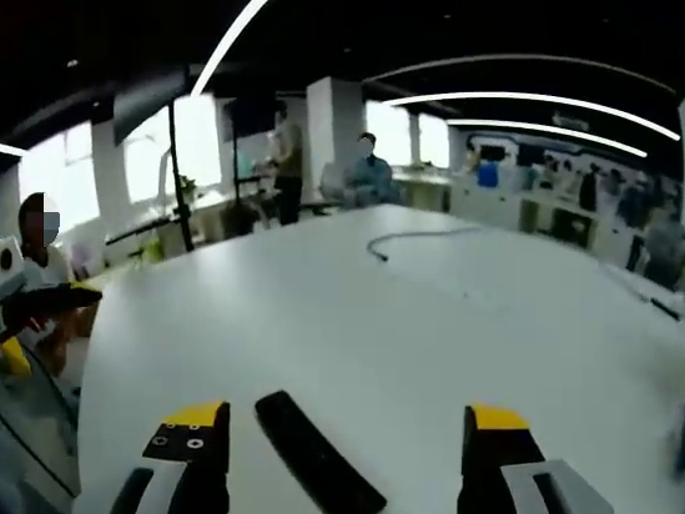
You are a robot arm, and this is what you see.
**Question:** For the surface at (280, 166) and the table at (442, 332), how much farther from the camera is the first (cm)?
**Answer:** That's about 198.3 centimeters.

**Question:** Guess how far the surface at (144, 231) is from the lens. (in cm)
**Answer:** It's 72.4 centimeters away.

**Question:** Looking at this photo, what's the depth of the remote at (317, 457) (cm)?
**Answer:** 16.2 centimeters.

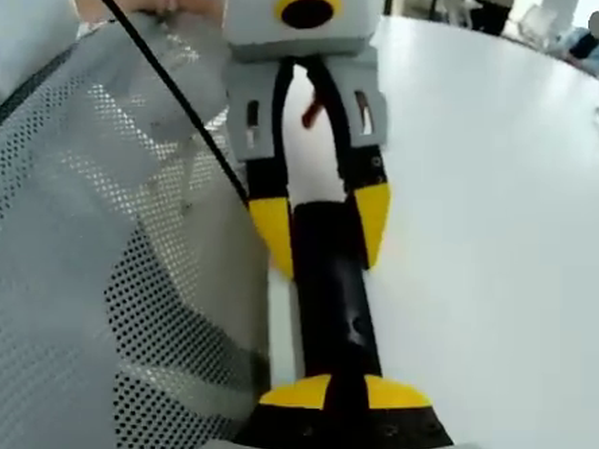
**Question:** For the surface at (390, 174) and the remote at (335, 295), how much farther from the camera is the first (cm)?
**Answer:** That's about 7.1 centimeters.

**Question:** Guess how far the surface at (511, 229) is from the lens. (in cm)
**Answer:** It's 17.5 centimeters away.

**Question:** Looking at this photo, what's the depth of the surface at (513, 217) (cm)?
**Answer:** 18.2 centimeters.

